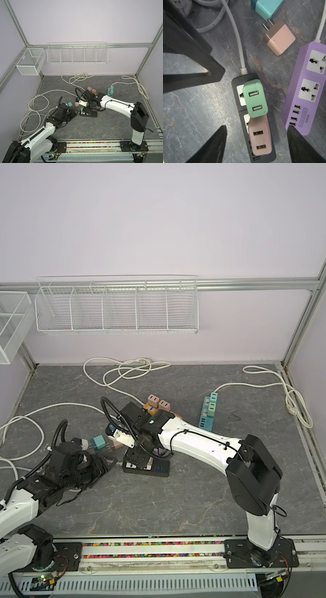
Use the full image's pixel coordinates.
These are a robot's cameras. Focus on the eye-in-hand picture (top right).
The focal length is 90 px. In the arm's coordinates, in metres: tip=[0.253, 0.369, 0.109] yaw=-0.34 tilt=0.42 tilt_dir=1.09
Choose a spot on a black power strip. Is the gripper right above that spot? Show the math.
Black power strip: at (235, 82)
Going straight down, the gripper lands at: (254, 118)
Offset right in the image ≈ -0.029 m
Offset up in the image ≈ 0.042 m
Image right, in the arm's axes = (cos(yaw), sin(yaw)) = (cos(-0.34), sin(-0.34)) = (0.943, -0.333)
Image up, in the arm's axes = (-sin(yaw), cos(yaw)) = (0.333, 0.943)
Move = offset right · image right + offset up · image up = -0.029 · (0.943, -0.333) + 0.042 · (0.333, 0.943) = (-0.013, 0.049) m
Goal = tip + move = (0.253, 0.369) + (-0.013, 0.049) = (0.240, 0.418) m
Distance to move = √((-0.013)² + 0.049²) = 0.051 m
Lined up (within 0.02 m)? 0.051 ≥ 0.02, so no
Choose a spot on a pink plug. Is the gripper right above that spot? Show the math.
Pink plug: at (259, 138)
Going straight down, the gripper lands at: (254, 118)
Offset right in the image ≈ 0.007 m
Offset up in the image ≈ -0.023 m
Image right, in the arm's axes = (cos(yaw), sin(yaw)) = (cos(-0.34), sin(-0.34)) = (0.943, -0.333)
Image up, in the arm's axes = (-sin(yaw), cos(yaw)) = (0.333, 0.943)
Move = offset right · image right + offset up · image up = 0.007 · (0.943, -0.333) + (-0.023) · (0.333, 0.943) = (-0.001, -0.024) m
Goal = tip + move = (0.253, 0.369) + (-0.001, -0.024) = (0.252, 0.345) m
Distance to move = √((-0.001)² + (-0.024)²) = 0.024 m
Lined up (within 0.02 m)? 0.024 ≥ 0.02, so no
